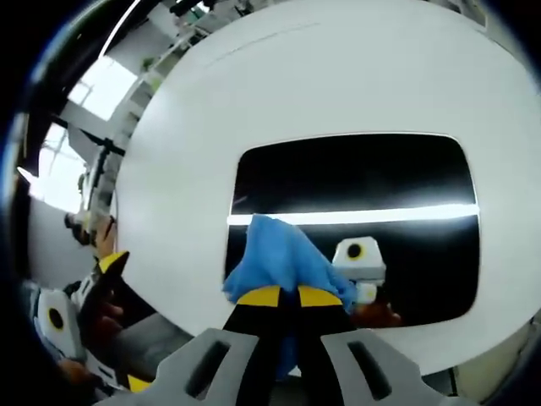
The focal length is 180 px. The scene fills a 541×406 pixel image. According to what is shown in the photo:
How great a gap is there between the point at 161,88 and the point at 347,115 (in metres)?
0.861

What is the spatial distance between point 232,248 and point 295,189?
0.080m

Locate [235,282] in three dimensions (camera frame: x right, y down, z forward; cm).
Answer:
(-3.5, 5.9, 12.7)

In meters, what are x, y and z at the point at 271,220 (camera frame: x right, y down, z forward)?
(-0.007, 0.010, 0.133)

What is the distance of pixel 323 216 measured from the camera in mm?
135

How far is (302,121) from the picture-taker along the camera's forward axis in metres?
0.171

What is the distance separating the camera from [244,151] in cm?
19.2

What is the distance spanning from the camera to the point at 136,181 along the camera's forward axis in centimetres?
33.1

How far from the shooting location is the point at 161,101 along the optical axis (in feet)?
1.464

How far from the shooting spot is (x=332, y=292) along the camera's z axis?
10.5 cm

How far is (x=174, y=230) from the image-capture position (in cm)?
21.3

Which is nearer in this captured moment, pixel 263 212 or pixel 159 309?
pixel 263 212

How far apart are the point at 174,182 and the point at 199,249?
12.5 centimetres

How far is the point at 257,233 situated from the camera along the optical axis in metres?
0.131

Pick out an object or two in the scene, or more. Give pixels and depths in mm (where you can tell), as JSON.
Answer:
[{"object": "blue cleaning cloth", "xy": [279, 261], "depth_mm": 115}, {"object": "dark rectangular mirror", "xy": [355, 182]}]

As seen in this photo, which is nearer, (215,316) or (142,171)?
(215,316)

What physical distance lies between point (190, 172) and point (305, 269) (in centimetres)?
20.3
